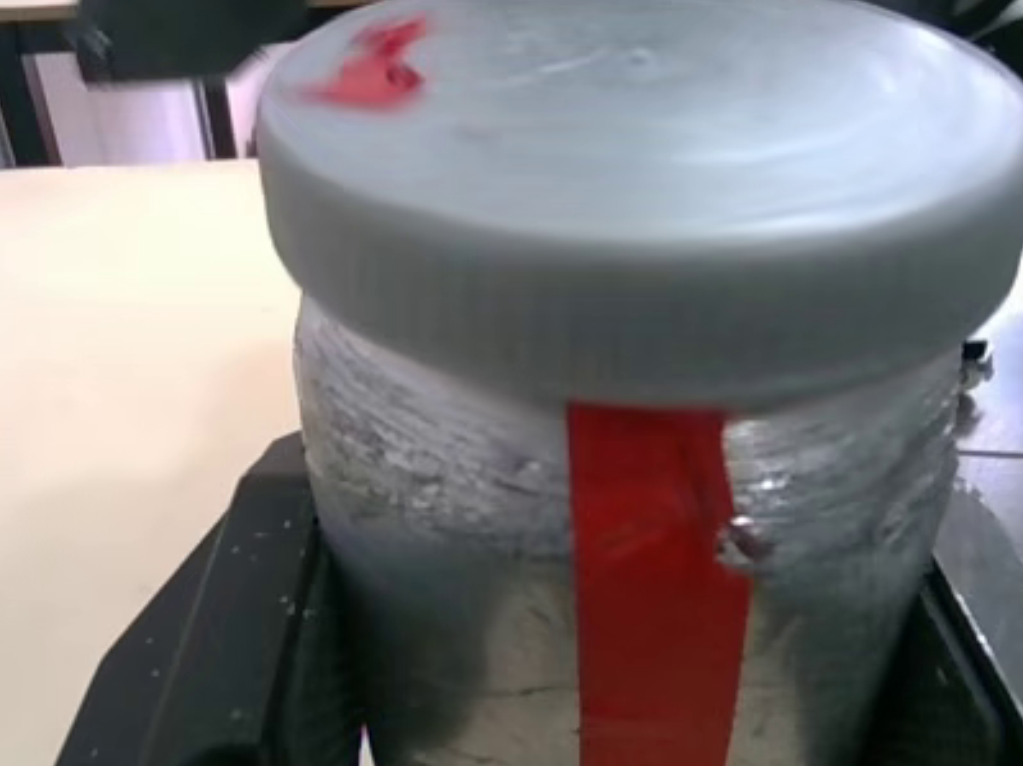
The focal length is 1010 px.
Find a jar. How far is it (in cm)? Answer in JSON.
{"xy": [534, 418], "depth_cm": 5.6}
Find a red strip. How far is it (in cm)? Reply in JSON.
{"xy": [657, 603], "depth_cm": 5.9}
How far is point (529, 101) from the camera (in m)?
0.06
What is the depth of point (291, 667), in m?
0.06
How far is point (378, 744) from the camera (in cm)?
8.0
